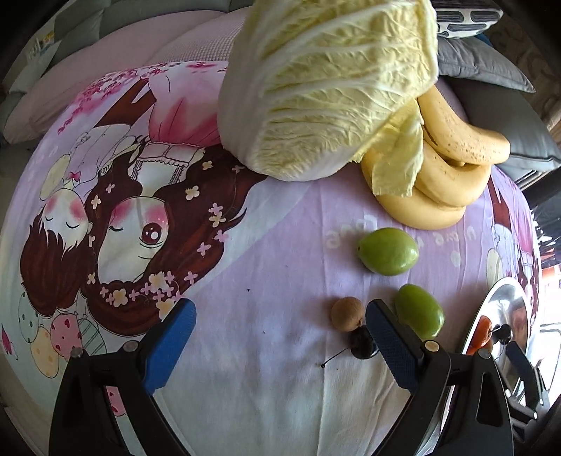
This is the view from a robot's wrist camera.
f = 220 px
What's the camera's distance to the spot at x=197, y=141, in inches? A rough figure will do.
Estimated at 7 in.
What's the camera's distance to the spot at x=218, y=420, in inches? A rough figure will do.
Estimated at 5 in.
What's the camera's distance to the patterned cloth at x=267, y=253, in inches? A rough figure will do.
Estimated at 6 in.
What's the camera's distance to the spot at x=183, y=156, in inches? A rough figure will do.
Estimated at 7 in.
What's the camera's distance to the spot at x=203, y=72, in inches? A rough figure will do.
Estimated at 9 in.
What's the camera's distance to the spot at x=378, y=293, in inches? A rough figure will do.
Estimated at 6 in.
